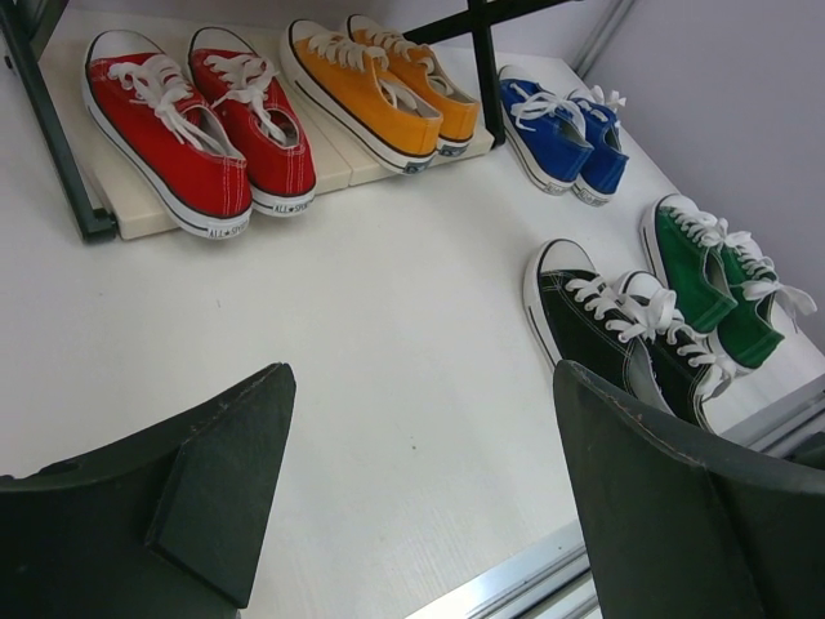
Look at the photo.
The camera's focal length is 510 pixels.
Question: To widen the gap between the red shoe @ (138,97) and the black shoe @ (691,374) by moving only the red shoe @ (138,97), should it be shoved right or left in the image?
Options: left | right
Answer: left

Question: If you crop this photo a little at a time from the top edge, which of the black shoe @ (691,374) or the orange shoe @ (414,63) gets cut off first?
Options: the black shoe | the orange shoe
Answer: the orange shoe

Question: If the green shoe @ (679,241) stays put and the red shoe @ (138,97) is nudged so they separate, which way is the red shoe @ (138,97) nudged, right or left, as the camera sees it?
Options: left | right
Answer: left

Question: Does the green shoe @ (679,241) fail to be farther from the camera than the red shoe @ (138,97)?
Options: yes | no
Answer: no

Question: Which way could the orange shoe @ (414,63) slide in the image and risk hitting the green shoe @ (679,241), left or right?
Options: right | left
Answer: right

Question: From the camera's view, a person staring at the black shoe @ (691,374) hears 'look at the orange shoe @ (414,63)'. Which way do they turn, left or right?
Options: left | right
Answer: left

